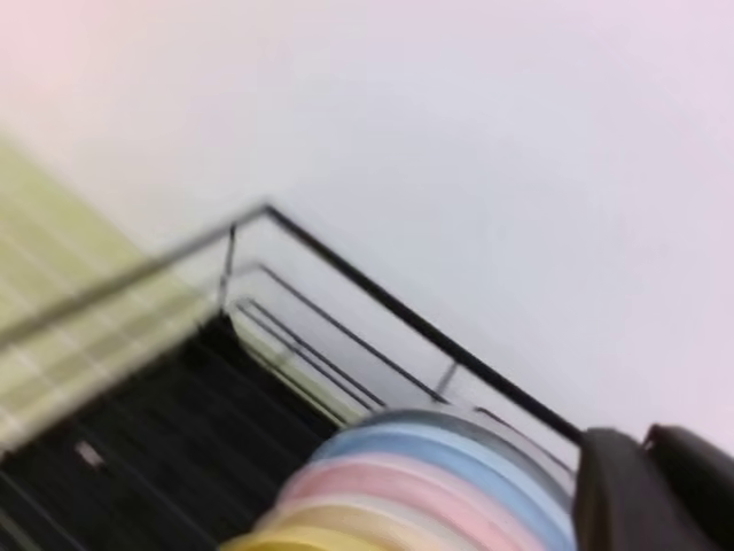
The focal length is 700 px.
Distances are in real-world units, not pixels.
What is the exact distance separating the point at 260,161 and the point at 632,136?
0.238m

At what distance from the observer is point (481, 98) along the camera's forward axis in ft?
1.147

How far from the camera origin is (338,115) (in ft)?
1.332

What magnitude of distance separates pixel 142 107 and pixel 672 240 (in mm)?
365

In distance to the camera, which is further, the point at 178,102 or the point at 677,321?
the point at 178,102

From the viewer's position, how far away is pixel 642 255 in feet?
1.129

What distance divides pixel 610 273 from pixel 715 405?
0.291 feet

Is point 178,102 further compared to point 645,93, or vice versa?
point 178,102

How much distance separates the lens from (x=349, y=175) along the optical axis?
1.393 ft

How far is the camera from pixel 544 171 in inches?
13.81

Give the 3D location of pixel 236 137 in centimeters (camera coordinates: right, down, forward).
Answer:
(-7.8, -10.6, 46.5)

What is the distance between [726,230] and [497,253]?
116mm

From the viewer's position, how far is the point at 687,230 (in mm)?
325

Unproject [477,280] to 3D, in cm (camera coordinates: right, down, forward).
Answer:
(7.3, -0.9, 41.0)

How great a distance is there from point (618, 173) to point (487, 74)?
0.258 ft

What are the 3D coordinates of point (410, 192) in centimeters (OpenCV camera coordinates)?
(3.2, -6.0, 40.5)

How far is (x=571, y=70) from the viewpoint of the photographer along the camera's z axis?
318mm

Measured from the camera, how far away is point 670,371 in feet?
1.211

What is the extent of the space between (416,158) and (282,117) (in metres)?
0.096

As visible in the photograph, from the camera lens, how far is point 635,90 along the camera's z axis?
30.5cm

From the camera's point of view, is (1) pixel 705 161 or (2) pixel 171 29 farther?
(2) pixel 171 29
